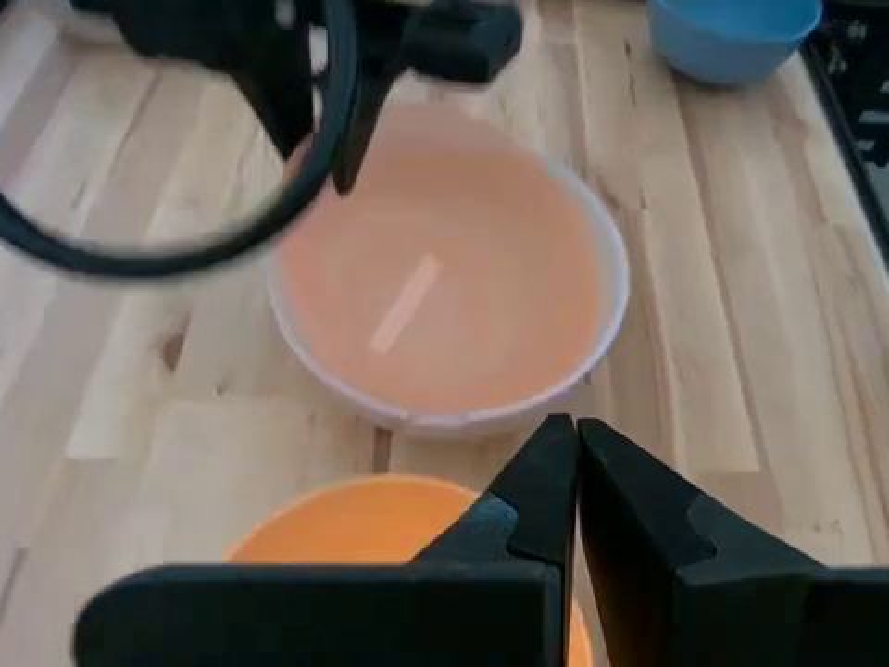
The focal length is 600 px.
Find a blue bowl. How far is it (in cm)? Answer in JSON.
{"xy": [726, 39], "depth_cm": 48.7}
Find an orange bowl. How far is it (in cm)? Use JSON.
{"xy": [363, 521], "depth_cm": 28.6}
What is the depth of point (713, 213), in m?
0.473
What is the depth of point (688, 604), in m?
0.055
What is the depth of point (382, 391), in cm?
32.0
